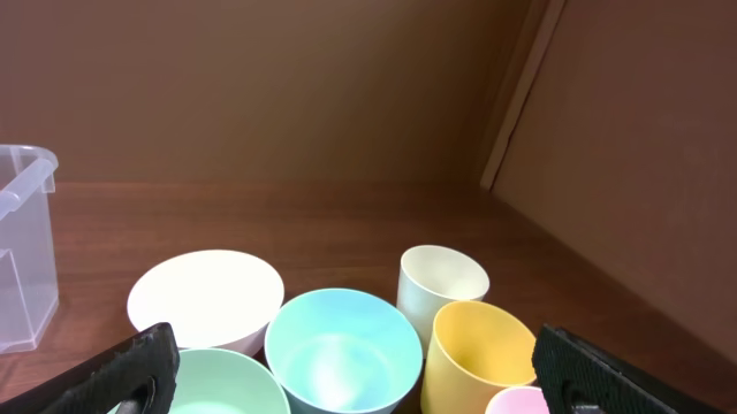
Q1. In gripper terms, how much left/right and up/down until the tool tip points at the light blue bowl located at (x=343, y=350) (centimeters)? Just the number. Count right and up as positive.
A1. [-2.0, -18.4]

Q2. How far should you strafe to line up with the container located at (x=29, y=291) (centimeters)? Just the number. Positive means right.
A2. -25.1

Q3. How far from the camera would you say the light blue bowl is (centimeters)? Just the number.
A3. 33.3

Q4. how far in front of the tool tip is the container located at (x=29, y=291), along the approach
[centimeters] Just the number.
A4. 15.0

